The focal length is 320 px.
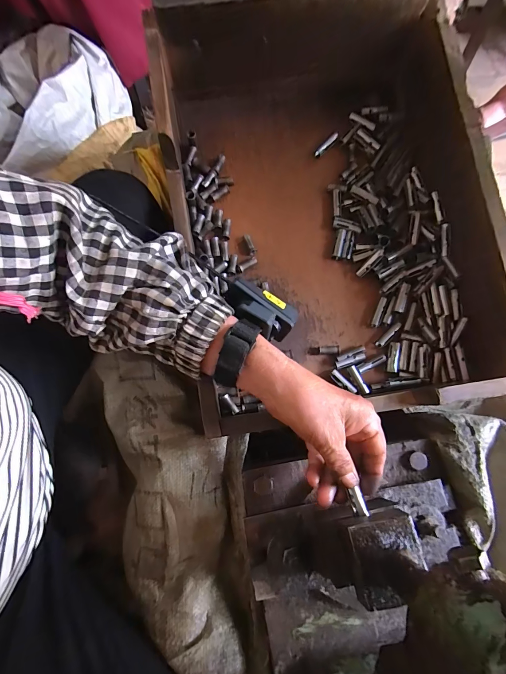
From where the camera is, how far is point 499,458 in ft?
1.072

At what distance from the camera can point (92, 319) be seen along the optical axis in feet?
0.841

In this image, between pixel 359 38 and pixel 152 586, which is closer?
pixel 152 586

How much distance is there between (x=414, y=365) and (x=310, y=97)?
0.407 meters

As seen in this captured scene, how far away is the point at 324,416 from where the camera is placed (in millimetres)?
251

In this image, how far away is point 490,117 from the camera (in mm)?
982

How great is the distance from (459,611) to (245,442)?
0.273 metres

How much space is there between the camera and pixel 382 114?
0.458 metres

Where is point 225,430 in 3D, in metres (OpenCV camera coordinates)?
(-0.029, 0.099, 0.317)

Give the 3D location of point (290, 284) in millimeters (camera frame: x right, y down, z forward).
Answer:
(46, -62, 412)

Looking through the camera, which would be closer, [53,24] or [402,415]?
[402,415]

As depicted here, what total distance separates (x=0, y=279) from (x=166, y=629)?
35.7cm

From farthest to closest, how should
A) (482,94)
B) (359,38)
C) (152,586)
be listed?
1. (482,94)
2. (359,38)
3. (152,586)

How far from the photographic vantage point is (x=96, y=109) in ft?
2.034

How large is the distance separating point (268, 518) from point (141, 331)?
0.215 metres

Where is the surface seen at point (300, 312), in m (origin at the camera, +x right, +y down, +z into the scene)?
(0.059, -0.026, 0.406)

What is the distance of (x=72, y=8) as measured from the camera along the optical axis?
0.617m

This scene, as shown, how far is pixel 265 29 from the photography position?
401 millimetres

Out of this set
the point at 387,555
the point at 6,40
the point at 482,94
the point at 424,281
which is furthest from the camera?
the point at 482,94

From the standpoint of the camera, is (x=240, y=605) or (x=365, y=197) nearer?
(x=240, y=605)

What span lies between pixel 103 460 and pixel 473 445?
2.204 ft

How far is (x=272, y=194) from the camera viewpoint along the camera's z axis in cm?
44.1

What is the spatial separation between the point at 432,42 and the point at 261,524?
60.5 centimetres
